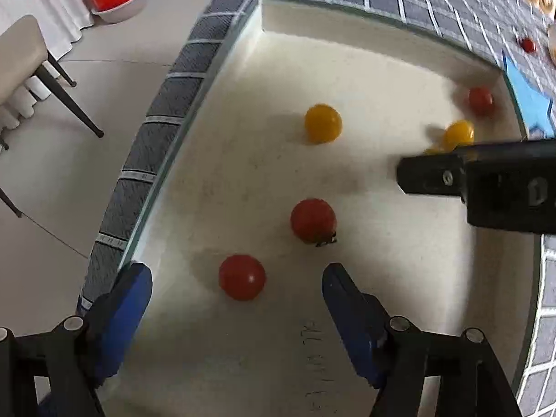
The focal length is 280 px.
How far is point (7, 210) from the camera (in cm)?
86.3
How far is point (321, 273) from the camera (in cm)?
12.9
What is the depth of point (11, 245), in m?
0.801
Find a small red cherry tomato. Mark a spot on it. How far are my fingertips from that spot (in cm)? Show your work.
Where the fingertips would meet: pixel (235, 264), depth ≈ 13.1 cm
Small red cherry tomato: pixel (241, 276), depth ≈ 11.8 cm
Ahead = object depth - fingertip depth = 11.8 - 13.1 = -1.3 cm
Right of the fingertips ≈ 0.3 cm
Down from the fingertips ≈ 0.2 cm
Straight-line distance = sqrt(ahead^2 + right^2 + down^2) = sqrt((-1.3)^2 + 0.3^2 + 0.2^2) = 1.3 cm
